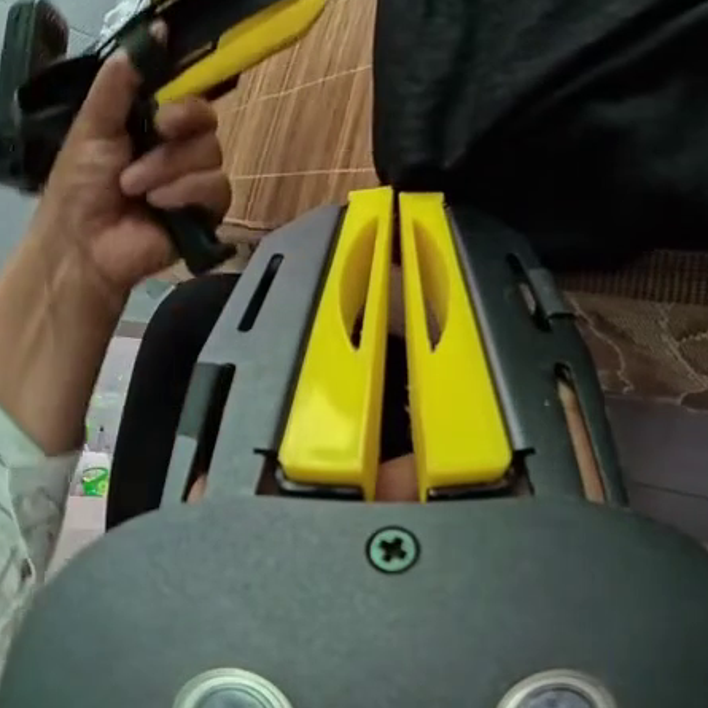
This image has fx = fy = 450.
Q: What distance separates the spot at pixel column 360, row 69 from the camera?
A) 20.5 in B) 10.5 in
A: B
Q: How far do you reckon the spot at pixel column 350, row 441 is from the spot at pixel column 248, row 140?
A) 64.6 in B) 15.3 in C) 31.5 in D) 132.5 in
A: B
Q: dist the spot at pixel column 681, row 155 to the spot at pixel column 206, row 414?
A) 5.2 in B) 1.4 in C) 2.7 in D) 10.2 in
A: A
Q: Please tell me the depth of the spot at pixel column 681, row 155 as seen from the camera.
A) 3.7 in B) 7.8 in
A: A
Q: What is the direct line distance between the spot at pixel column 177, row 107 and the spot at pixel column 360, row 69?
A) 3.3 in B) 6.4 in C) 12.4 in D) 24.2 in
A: B
